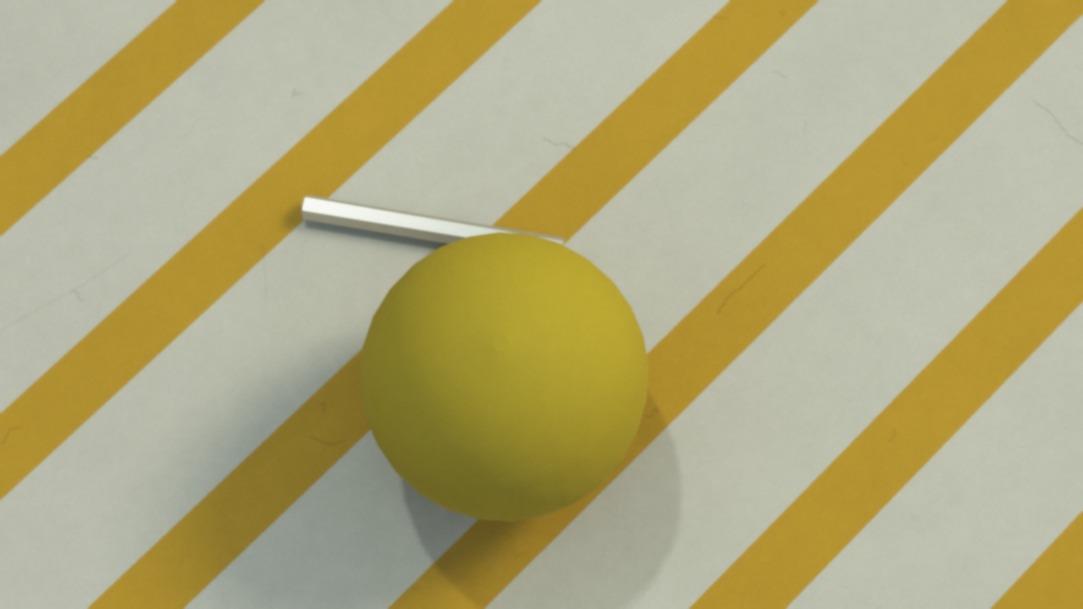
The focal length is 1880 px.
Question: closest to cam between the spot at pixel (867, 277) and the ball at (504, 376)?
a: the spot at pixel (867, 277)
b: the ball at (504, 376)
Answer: b: the ball at (504, 376)

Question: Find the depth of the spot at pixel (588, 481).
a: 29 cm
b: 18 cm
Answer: a: 29 cm

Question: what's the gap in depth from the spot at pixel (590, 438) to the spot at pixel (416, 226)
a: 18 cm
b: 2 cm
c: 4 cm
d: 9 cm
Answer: c: 4 cm

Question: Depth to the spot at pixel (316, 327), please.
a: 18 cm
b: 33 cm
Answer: b: 33 cm

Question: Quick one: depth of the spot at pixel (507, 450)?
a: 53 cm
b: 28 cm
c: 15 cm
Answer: b: 28 cm

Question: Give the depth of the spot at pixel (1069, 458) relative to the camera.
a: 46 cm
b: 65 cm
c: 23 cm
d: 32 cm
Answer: d: 32 cm

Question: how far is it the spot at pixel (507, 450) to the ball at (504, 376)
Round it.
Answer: 1 cm

